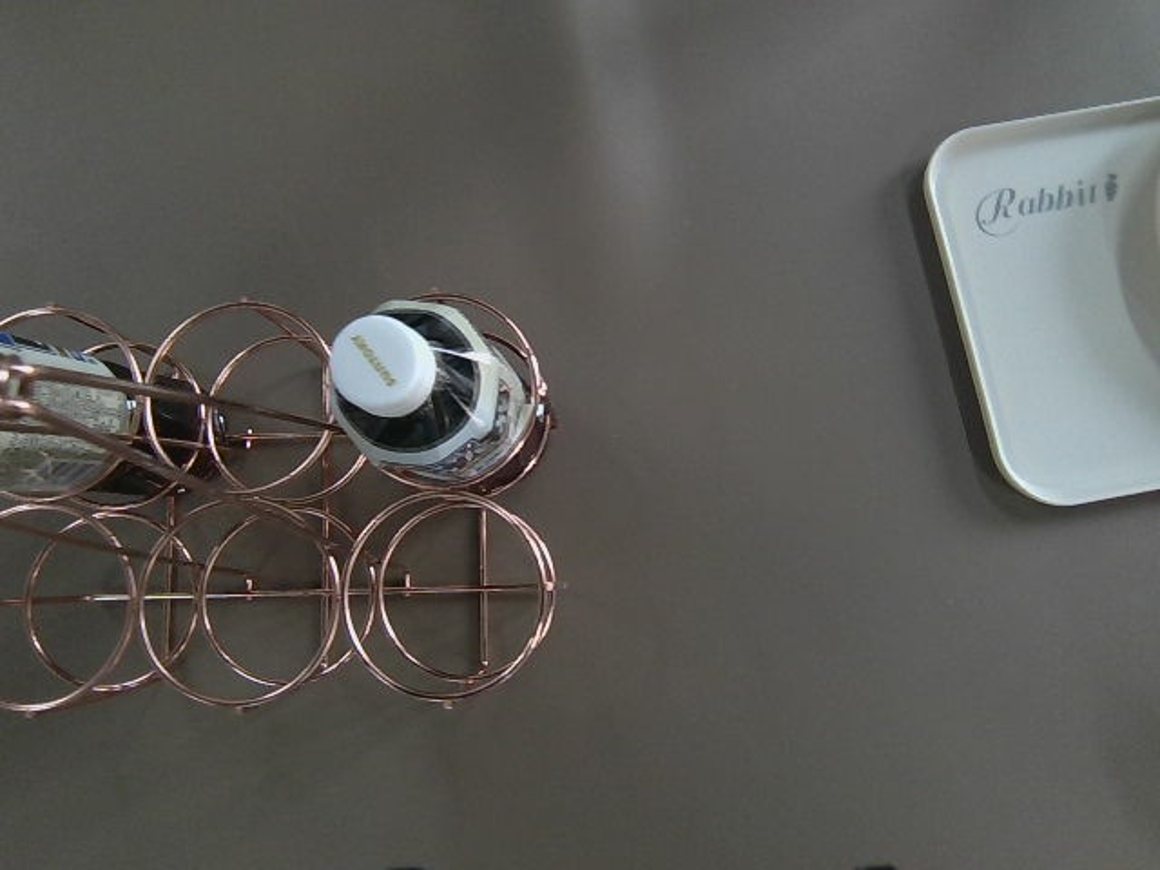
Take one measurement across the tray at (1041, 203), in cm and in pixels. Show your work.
Actual size ≈ 22.4 cm
Edges: (1043, 116), (1043, 501)
Size in the image = 501 − 116 = 385 px
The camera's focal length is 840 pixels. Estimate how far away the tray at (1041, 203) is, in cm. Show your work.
Depth = focal length × actual size ÷ size in the image = 840 × 22.4 ÷ 385 = 48.9 cm
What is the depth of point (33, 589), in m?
0.469
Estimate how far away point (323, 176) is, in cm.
50.4
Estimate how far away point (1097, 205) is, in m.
0.486
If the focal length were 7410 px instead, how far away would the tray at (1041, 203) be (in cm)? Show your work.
Depth = focal length × actual size ÷ size in the image = 7410 × 22.4 ÷ 385 = 431.1 cm
